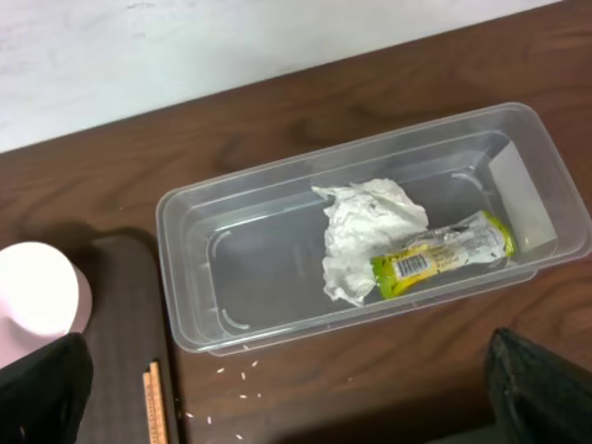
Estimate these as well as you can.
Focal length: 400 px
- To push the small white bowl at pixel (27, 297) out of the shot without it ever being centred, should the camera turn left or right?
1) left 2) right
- 2
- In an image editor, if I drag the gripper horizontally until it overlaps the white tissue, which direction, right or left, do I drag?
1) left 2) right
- 2
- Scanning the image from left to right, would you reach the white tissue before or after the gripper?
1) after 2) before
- 1
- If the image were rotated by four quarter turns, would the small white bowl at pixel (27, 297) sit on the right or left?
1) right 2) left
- 2
